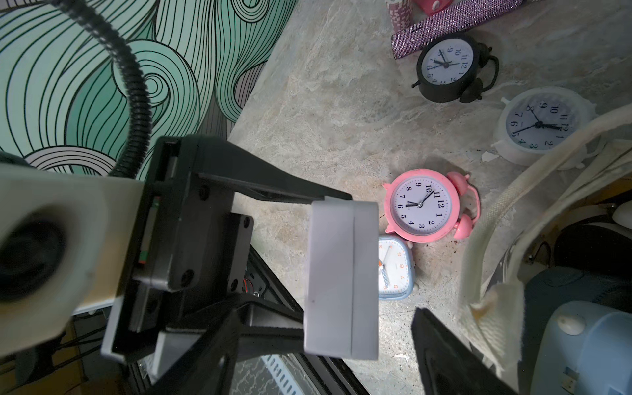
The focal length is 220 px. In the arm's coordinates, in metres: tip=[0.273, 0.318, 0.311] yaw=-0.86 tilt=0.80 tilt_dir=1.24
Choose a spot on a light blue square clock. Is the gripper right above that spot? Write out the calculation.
Light blue square clock: at (395, 267)
Spot straight below the gripper: (322, 321)
Offset right in the image: about -0.020 m (as if seen from straight overhead; perspective puts the point's pixel right of the landing spot)
Offset up in the image: about -0.001 m
Image right, in the arm's axes = (cos(yaw), sin(yaw)) = (cos(-0.86), sin(-0.86)) = (0.652, -0.758)
Image up, in the arm's axes = (-sin(yaw), cos(yaw)) = (0.758, 0.652)
Move = offset right * image right + offset up * image up = -0.020 * (0.652, -0.758) + (-0.001) * (0.758, 0.652) = (-0.014, 0.015) m
New position = tip + move = (0.273, 0.318) + (-0.014, 0.015) = (0.259, 0.333) m
Length of the move = sqrt((-0.014)^2 + 0.015^2) = 0.021 m
Lined up (within 0.02 m)? 0.021 >= 0.02, so no
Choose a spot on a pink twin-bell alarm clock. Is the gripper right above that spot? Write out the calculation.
Pink twin-bell alarm clock: at (424, 205)
Spot straight below the gripper: (322, 321)
Offset right in the image: about 0.030 m
Offset up in the image: about 0.088 m
Image right, in the arm's axes = (cos(yaw), sin(yaw)) = (cos(-0.86), sin(-0.86)) = (0.652, -0.758)
Image up, in the arm's axes = (-sin(yaw), cos(yaw)) = (0.758, 0.652)
Move = offset right * image right + offset up * image up = 0.030 * (0.652, -0.758) + 0.088 * (0.758, 0.652) = (0.086, 0.035) m
New position = tip + move = (0.273, 0.318) + (0.086, 0.035) = (0.359, 0.353) m
Length of the move = sqrt(0.086^2 + 0.035^2) = 0.093 m
Lined up (within 0.02 m)? 0.093 >= 0.02, so no
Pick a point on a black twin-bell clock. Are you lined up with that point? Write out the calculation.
Black twin-bell clock: at (444, 66)
Spot straight below the gripper: (322, 321)
Offset right in the image: about 0.076 m
Offset up in the image: about 0.287 m
Image right, in the arm's axes = (cos(yaw), sin(yaw)) = (cos(-0.86), sin(-0.86)) = (0.652, -0.758)
Image up, in the arm's axes = (-sin(yaw), cos(yaw)) = (0.758, 0.652)
Move = offset right * image right + offset up * image up = 0.076 * (0.652, -0.758) + 0.287 * (0.758, 0.652) = (0.267, 0.130) m
New position = tip + move = (0.273, 0.318) + (0.267, 0.130) = (0.540, 0.448) m
Length of the move = sqrt(0.267^2 + 0.130^2) = 0.297 m
Lined up (within 0.02 m)? 0.297 >= 0.02, so no
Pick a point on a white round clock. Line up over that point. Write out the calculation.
White round clock: at (540, 126)
Spot straight below the gripper: (322, 321)
Offset right in the image: about 0.173 m
Offset up in the image: about 0.170 m
Image right, in the arm's axes = (cos(yaw), sin(yaw)) = (cos(-0.86), sin(-0.86)) = (0.652, -0.758)
Image up, in the arm's axes = (-sin(yaw), cos(yaw)) = (0.758, 0.652)
Move = offset right * image right + offset up * image up = 0.173 * (0.652, -0.758) + 0.170 * (0.758, 0.652) = (0.242, -0.020) m
New position = tip + move = (0.273, 0.318) + (0.242, -0.020) = (0.515, 0.298) m
Length of the move = sqrt(0.242^2 + (-0.020)^2) = 0.243 m
Lined up before the move (within 0.02 m)? 0.243 >= 0.02, so no
